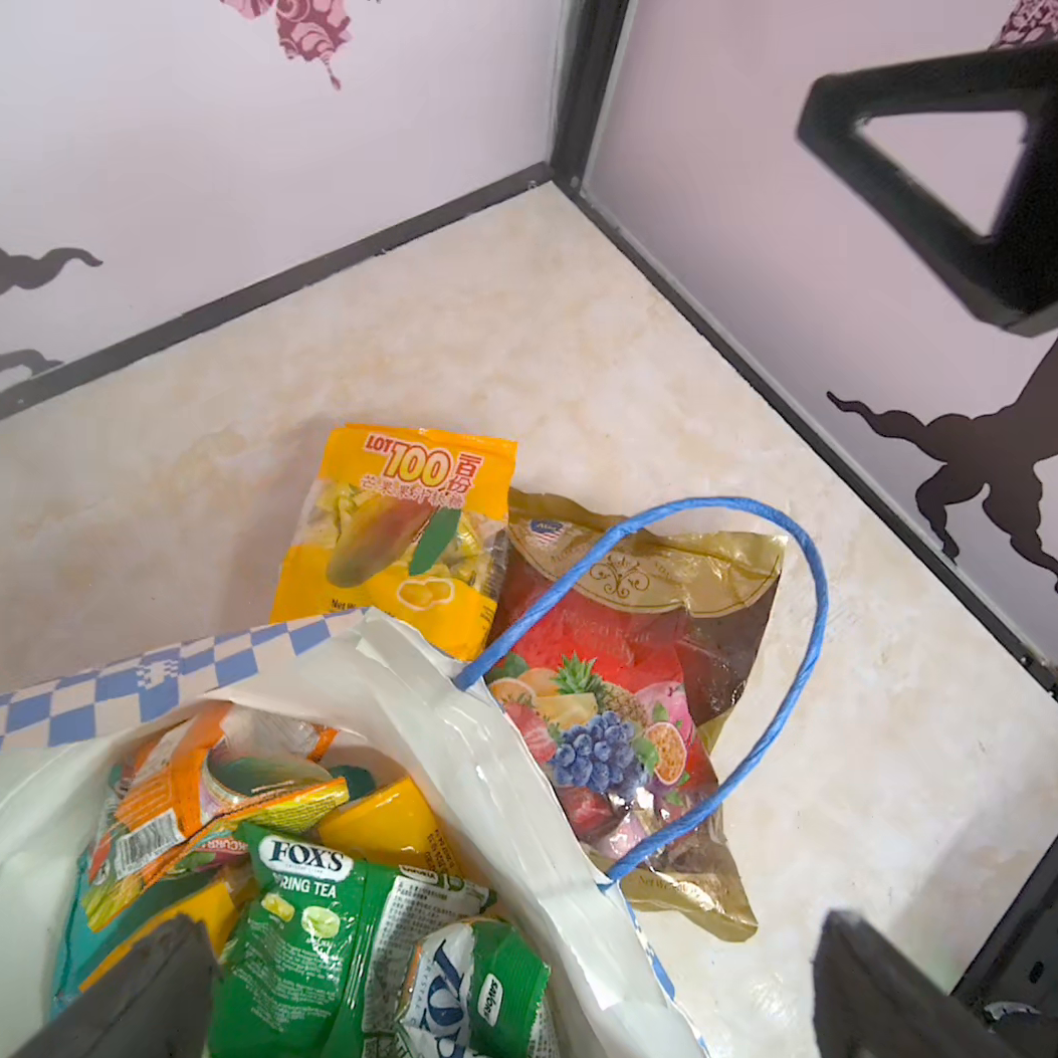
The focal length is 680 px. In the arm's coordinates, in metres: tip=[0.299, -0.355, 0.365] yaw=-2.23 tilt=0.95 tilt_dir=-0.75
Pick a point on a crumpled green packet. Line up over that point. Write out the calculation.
Crumpled green packet: at (325, 962)
Spot straight below the gripper: (429, 955)
Offset right in the image ≈ -0.047 m
Offset up in the image ≈ -0.001 m
Image right, in the arm's axes = (cos(yaw), sin(yaw)) = (cos(-2.23), sin(-2.23)) = (-0.612, -0.790)
Image up, in the arm's axes = (-sin(yaw), cos(yaw)) = (0.790, -0.612)
Move = offset right * image right + offset up * image up = -0.047 * (-0.612, -0.790) + (-0.001) * (0.790, -0.612) = (0.028, 0.038) m
Target = tip + move = (0.299, -0.355) + (0.028, 0.038) = (0.327, -0.317) m
Length of the move = sqrt(0.028^2 + 0.038^2) = 0.047 m
Lined up to begin with (within 0.02 m)? 0.047 >= 0.02, so no
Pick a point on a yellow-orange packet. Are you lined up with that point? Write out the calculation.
Yellow-orange packet: at (395, 524)
Spot straight below the gripper: (429, 955)
Offset right in the image ≈ -0.031 m
Offset up in the image ≈ 0.234 m
Image right, in the arm's axes = (cos(yaw), sin(yaw)) = (cos(-2.23), sin(-2.23)) = (-0.612, -0.790)
Image up, in the arm's axes = (-sin(yaw), cos(yaw)) = (0.790, -0.612)
Move = offset right * image right + offset up * image up = -0.031 * (-0.612, -0.790) + 0.234 * (0.790, -0.612) = (0.204, -0.119) m
Target = tip + move = (0.299, -0.355) + (0.204, -0.119) = (0.503, -0.474) m
Length of the move = sqrt(0.204^2 + (-0.119)^2) = 0.236 m
Lined up (within 0.02 m)? 0.236 >= 0.02, so no
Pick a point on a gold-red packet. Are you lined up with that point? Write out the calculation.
Gold-red packet: at (636, 670)
Spot straight below the gripper: (429, 955)
Offset right in the image ≈ 0.127 m
Offset up in the image ≈ 0.151 m
Image right, in the arm's axes = (cos(yaw), sin(yaw)) = (cos(-2.23), sin(-2.23)) = (-0.612, -0.790)
Image up, in the arm's axes = (-sin(yaw), cos(yaw)) = (0.790, -0.612)
Move = offset right * image right + offset up * image up = 0.127 * (-0.612, -0.790) + 0.151 * (0.790, -0.612) = (0.042, -0.193) m
Target = tip + move = (0.299, -0.355) + (0.042, -0.193) = (0.341, -0.548) m
Length of the move = sqrt(0.042^2 + (-0.193)^2) = 0.198 m
Lined up (within 0.02 m)? 0.198 >= 0.02, so no
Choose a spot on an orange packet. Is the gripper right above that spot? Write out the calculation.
Orange packet: at (164, 796)
Spot straight below the gripper: (429, 955)
Offset right in the image ≈ -0.130 m
Offset up in the image ≈ 0.065 m
Image right, in the arm's axes = (cos(yaw), sin(yaw)) = (cos(-2.23), sin(-2.23)) = (-0.612, -0.790)
Image up, in the arm's axes = (-sin(yaw), cos(yaw)) = (0.790, -0.612)
Move = offset right * image right + offset up * image up = -0.130 * (-0.612, -0.790) + 0.065 * (0.790, -0.612) = (0.131, 0.063) m
Target = tip + move = (0.299, -0.355) + (0.131, 0.063) = (0.430, -0.292) m
Length of the move = sqrt(0.131^2 + 0.063^2) = 0.145 m
Lined up (within 0.02 m)? 0.145 >= 0.02, so no
